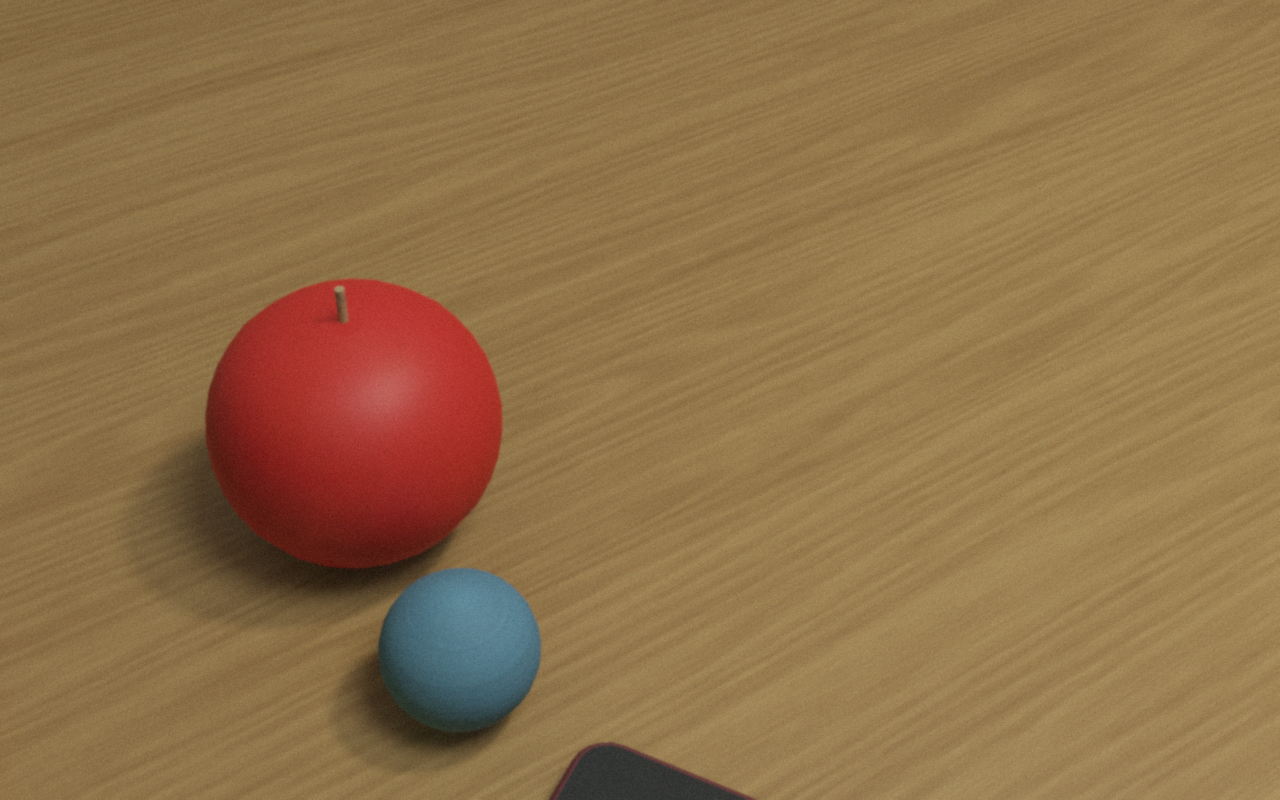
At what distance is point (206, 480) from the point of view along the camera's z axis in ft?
1.51

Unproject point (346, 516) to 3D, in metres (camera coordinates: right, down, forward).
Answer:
(-0.072, 0.029, 0.396)

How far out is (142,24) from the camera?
638 millimetres

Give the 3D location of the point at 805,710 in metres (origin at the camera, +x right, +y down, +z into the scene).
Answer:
(0.042, 0.079, 0.408)

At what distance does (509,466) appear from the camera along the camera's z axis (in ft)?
1.53

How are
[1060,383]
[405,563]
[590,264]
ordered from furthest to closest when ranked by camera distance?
[590,264] → [1060,383] → [405,563]

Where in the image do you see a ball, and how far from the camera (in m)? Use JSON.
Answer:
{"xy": [459, 649], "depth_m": 0.374}

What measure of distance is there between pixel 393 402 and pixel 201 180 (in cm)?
21.0

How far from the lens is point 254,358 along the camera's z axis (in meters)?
0.40

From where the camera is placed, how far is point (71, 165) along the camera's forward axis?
1.863ft

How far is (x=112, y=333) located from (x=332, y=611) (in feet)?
0.45

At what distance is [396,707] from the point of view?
0.41 metres

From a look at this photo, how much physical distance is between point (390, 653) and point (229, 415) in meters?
0.07

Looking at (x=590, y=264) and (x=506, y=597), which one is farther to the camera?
(x=590, y=264)

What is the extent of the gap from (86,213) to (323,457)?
0.21m

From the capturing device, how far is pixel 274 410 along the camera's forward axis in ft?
1.29

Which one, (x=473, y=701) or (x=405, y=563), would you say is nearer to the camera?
(x=473, y=701)

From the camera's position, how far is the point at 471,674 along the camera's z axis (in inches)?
14.74
